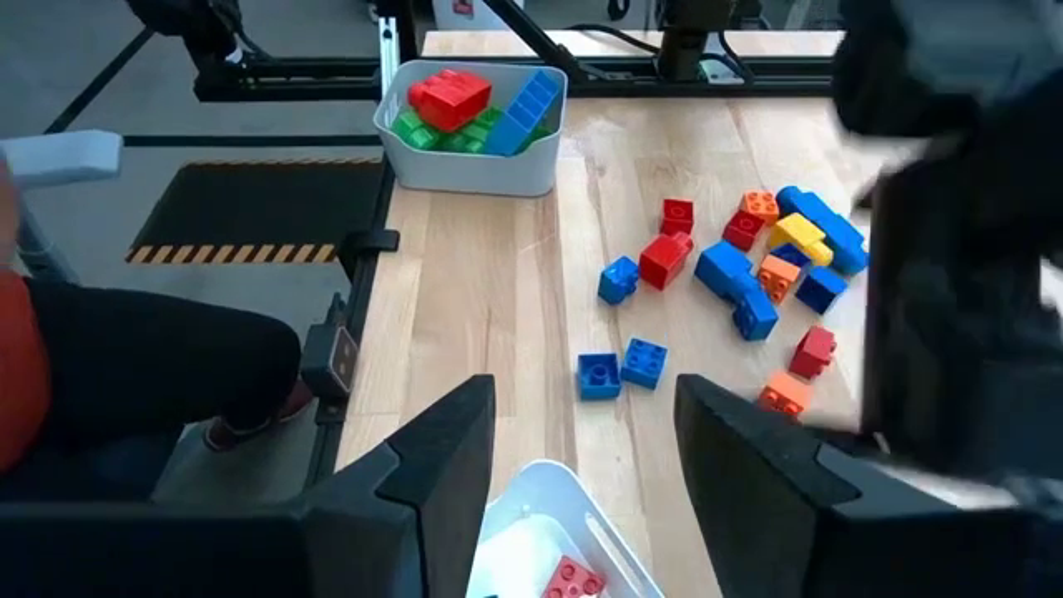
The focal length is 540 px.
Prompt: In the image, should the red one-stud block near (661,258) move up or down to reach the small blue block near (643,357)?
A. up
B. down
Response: B

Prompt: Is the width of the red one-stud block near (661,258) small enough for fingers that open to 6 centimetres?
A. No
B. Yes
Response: B

